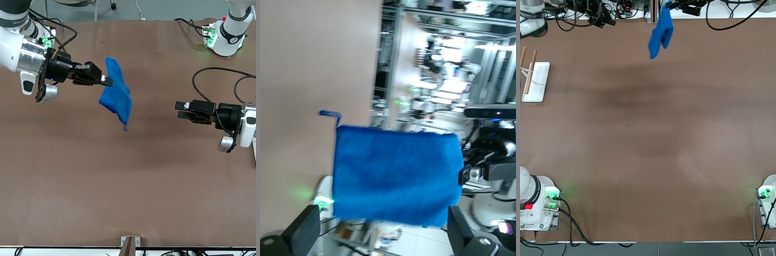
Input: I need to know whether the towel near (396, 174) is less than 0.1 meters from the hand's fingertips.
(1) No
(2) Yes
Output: (1)
